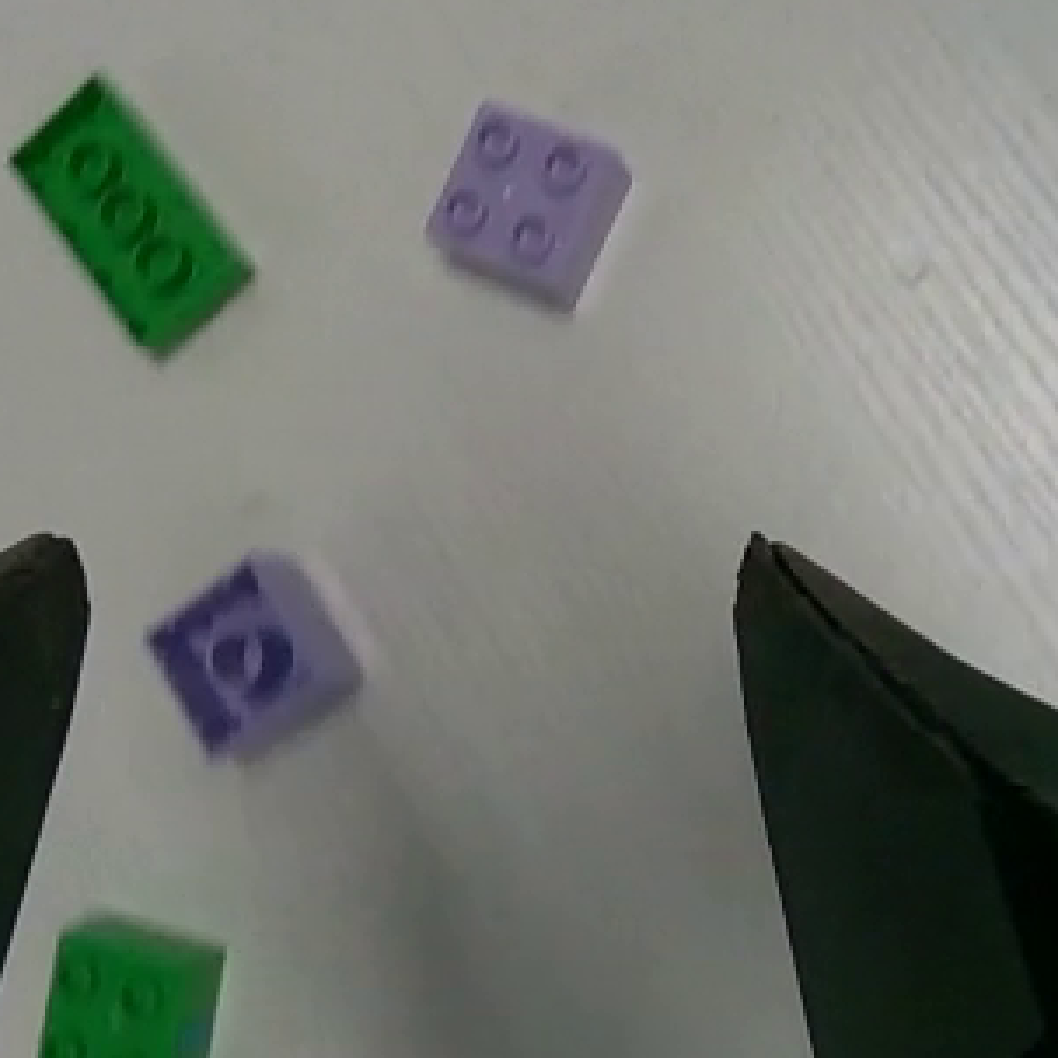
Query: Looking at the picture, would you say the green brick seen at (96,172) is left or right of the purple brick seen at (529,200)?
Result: left
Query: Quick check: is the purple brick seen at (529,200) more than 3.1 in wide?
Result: nope
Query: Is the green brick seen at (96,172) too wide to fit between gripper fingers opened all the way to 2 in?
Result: nope
